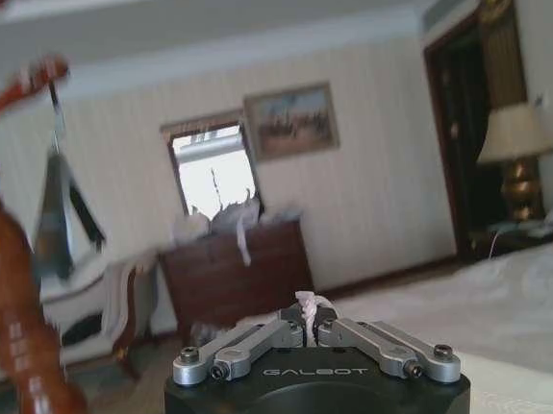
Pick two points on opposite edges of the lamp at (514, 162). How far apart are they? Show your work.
Physical span ≈ 67.8 cm
Endpoints: (507, 208), (523, 104)
Span in the image = √((523 − 507)² + (208 − 104)²) = 105 px
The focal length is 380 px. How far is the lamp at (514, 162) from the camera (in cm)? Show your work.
Depth = focal length × physical span / span in the image = 380 × 67.8 / 105 = 245.4 cm
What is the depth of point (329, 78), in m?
3.542
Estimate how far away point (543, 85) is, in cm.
236.8
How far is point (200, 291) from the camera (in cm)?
307.5
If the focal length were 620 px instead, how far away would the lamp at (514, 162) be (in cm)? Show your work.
Depth = focal length × physical span / span in the image = 620 × 67.8 / 105 = 400.3 cm
